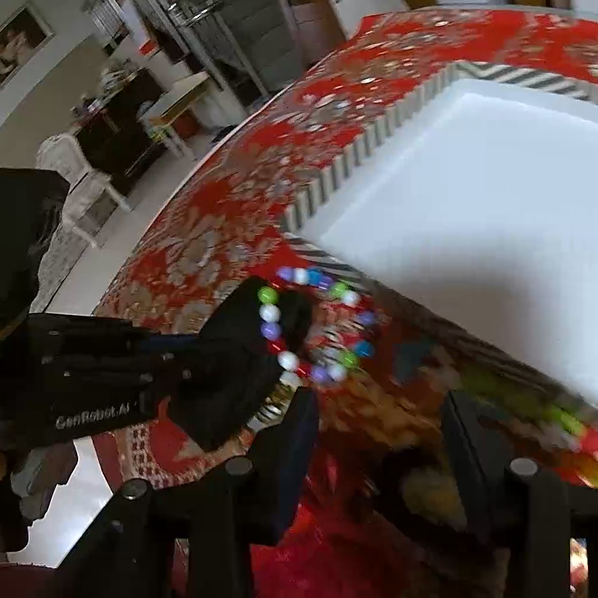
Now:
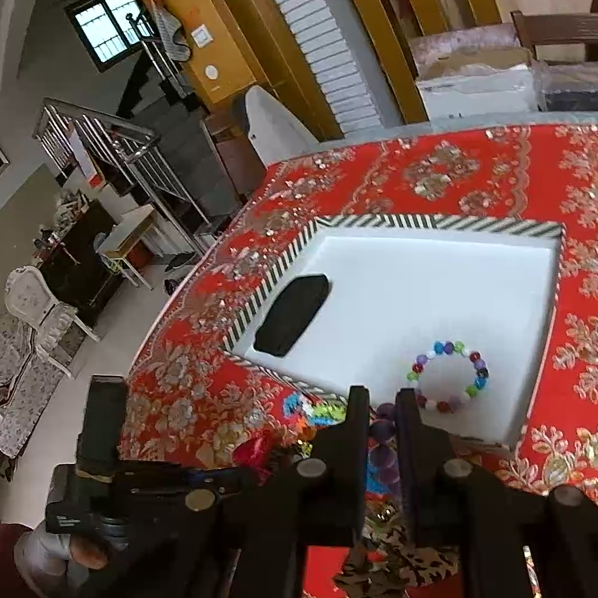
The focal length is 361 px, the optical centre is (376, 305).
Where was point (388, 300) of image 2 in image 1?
[591, 204]
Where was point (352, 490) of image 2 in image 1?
on the gripper
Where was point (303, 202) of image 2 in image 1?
[417, 54]
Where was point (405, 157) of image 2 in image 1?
[562, 36]
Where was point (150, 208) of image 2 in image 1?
[204, 75]
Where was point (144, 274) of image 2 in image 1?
[189, 144]
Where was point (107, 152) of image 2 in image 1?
[163, 19]
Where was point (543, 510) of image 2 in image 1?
on the gripper
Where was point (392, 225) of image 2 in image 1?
[586, 98]
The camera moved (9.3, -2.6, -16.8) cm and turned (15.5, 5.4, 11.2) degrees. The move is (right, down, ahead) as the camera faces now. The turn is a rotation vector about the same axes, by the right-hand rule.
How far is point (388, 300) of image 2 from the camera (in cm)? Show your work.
Same point in image 1: (591, 204)
Lens distortion: too large to triangulate
Depth ≈ 38.3 cm
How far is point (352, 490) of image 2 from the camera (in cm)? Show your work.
Same point in image 1: it moves with the camera, so can't triangulate
Depth ≈ 7.6 cm
